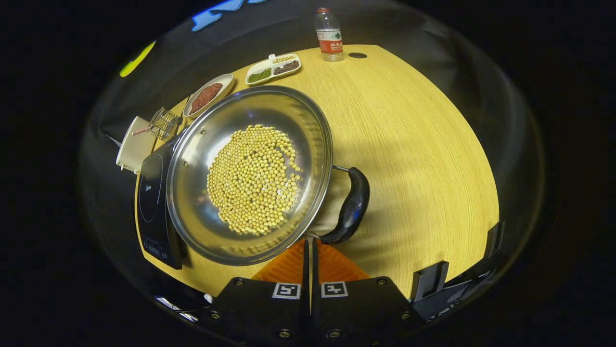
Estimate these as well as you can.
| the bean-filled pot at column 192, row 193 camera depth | 21.3 cm |
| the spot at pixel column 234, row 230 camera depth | 18.9 cm |
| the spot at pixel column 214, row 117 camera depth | 22.2 cm |
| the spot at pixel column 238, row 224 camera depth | 19.2 cm |
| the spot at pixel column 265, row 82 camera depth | 31.7 cm |
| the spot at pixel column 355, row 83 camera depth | 25.9 cm |
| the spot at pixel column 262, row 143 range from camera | 22.3 cm |
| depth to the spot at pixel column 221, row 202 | 21.0 cm |
